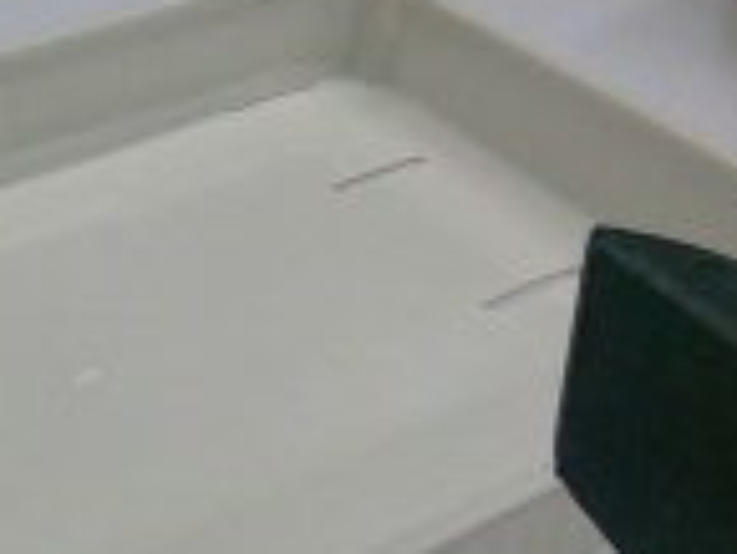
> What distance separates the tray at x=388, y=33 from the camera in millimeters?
The tray at x=388, y=33 sits about 372 mm away.
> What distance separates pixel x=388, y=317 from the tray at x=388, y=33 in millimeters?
That's roughly 122 mm.
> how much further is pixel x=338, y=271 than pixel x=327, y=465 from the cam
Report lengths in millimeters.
Roughly 56 mm farther from the camera.
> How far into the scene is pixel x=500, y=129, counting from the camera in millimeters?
It's roughly 351 mm from the lens.
